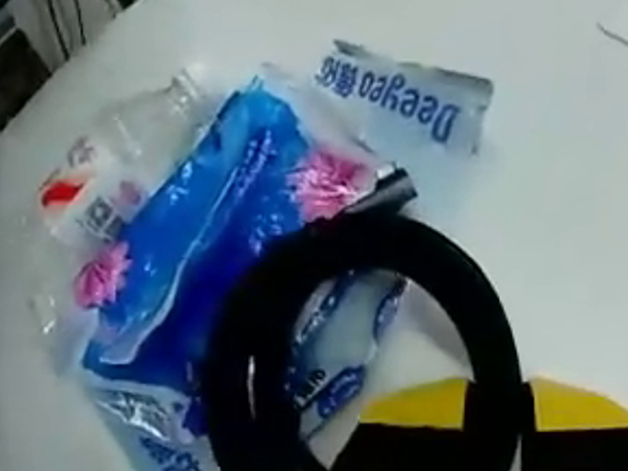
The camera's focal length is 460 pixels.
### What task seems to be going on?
A gripper seems to be picking up or sorting packaging from a white surface.

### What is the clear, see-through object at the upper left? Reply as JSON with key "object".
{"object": "plastic bottle"}

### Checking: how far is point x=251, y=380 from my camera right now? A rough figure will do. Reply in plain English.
15 cm from the camera.

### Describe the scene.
Several pieces of packaging and a clear plastic bottle lie in a pile on a white surface. A thick black ring covers part of the pile, and black and yellow parts show at the bottom edge. Some dark clutter is visible in the top left corner.

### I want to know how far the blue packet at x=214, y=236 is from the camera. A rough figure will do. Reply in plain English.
Approximately 17 cm.

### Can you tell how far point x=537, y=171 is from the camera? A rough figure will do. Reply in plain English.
Roughly 17 cm.

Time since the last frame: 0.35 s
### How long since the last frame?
It has been 0.35 s since the last frame.

